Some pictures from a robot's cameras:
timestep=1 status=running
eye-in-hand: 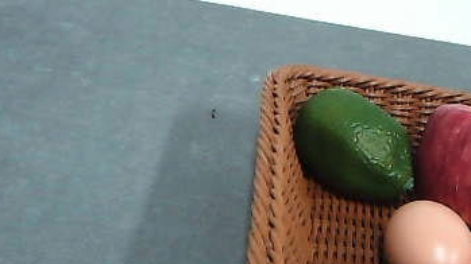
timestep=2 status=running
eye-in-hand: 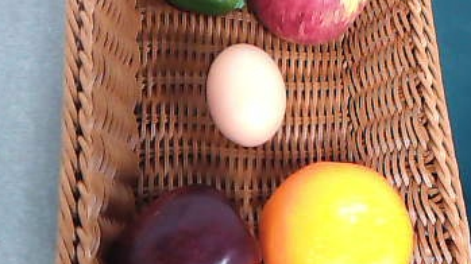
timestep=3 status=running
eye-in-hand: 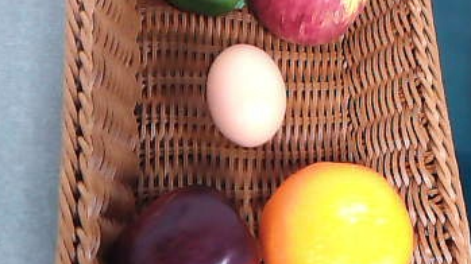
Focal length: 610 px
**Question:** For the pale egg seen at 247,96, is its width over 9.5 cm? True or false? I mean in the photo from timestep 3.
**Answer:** false

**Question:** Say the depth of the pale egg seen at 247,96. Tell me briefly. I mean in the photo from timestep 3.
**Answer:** In camera coordinates, the pale egg seen at 247,96 has a depth of 32.2 cm.

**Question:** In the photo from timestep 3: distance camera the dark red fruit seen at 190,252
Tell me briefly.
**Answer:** The camera is separated from the dark red fruit seen at 190,252 by 26.9 cm.

